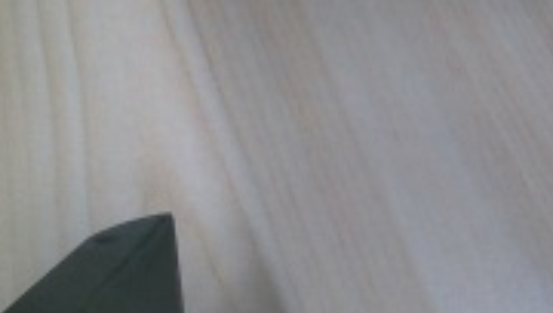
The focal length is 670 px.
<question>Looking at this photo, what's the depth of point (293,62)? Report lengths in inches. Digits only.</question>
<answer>5.2</answer>
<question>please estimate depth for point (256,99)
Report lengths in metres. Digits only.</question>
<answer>0.129</answer>
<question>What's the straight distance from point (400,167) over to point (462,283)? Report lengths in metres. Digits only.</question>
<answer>0.024</answer>
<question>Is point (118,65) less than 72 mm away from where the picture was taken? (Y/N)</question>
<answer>N.</answer>
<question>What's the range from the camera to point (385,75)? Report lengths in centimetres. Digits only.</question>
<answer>12.8</answer>
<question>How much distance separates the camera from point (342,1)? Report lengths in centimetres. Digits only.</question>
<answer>14.0</answer>
